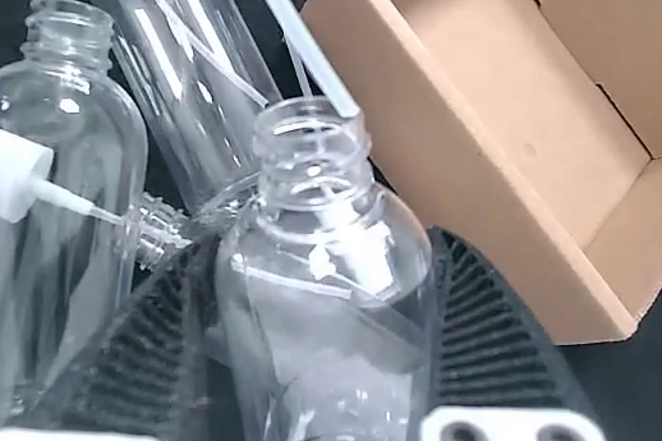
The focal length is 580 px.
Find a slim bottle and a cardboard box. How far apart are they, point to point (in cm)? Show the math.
Slim bottle: pixel (33, 275), depth ≈ 13.3 cm
Cardboard box: pixel (547, 105), depth ≈ 27.9 cm
Gap in the image plane ≈ 18.4 cm
Depth gap = 27.9 − 13.3 = 14.6 cm
Total distance = √(gap in the image plane² + depth gap²) = √(18.4² + 14.6²) = 23.5 cm
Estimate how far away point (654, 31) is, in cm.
26.6
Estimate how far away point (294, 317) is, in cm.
11.8
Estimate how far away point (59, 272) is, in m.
0.14
